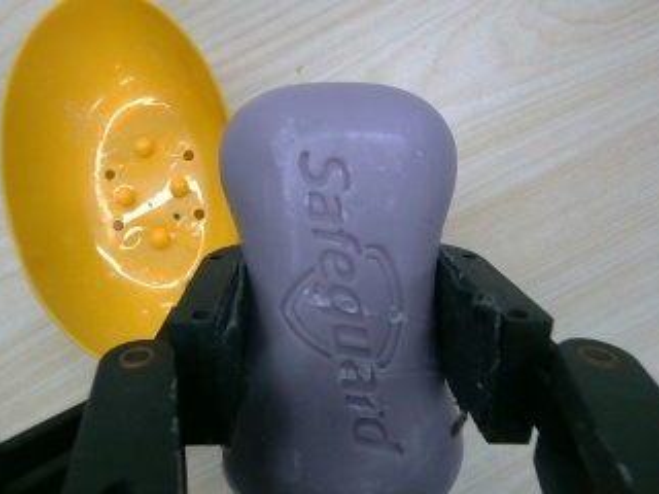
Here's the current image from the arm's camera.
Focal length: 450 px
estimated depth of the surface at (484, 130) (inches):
8.2
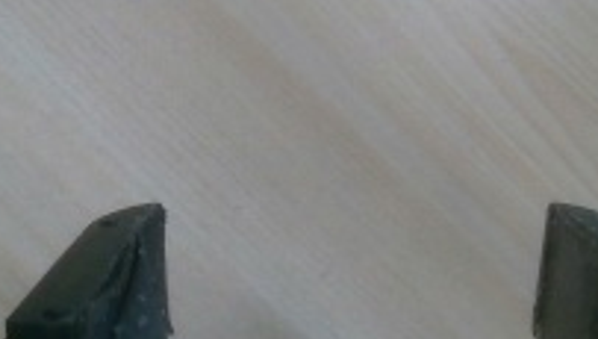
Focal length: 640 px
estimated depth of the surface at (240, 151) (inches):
6.6
